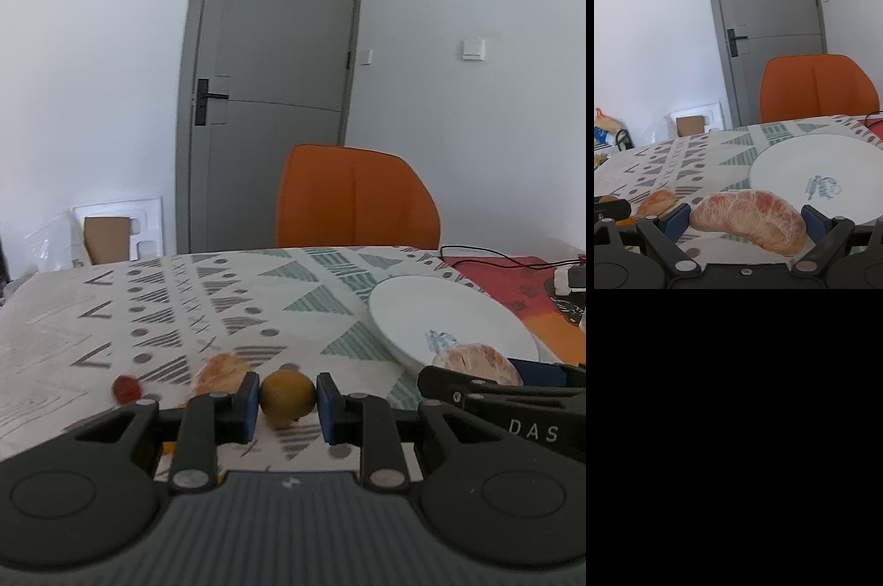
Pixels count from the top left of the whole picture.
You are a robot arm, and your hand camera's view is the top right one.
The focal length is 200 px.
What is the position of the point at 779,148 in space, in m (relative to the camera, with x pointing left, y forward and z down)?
(-0.064, 0.322, 0.005)

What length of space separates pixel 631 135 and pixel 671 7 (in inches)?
47.97

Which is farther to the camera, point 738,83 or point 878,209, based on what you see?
point 738,83

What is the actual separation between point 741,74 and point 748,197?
1.576 metres

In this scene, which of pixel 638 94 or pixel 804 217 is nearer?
pixel 804 217

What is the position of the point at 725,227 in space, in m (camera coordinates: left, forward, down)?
(0.008, 0.123, 0.052)

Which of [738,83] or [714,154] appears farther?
[738,83]

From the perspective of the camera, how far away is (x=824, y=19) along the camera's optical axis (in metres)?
1.356

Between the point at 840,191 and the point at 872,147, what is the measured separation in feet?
0.313

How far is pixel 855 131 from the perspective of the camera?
388mm

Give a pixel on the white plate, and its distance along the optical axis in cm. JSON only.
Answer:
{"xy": [796, 155], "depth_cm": 31.7}

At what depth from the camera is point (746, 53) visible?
152.4cm

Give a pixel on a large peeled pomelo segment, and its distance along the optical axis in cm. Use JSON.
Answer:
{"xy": [751, 218], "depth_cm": 12.3}

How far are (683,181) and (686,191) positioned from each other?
0.077 ft

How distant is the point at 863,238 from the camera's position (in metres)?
0.075

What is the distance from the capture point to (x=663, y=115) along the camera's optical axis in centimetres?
170.5

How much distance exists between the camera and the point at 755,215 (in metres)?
0.124

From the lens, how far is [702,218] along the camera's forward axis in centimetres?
12.5

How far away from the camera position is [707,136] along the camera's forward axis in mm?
506
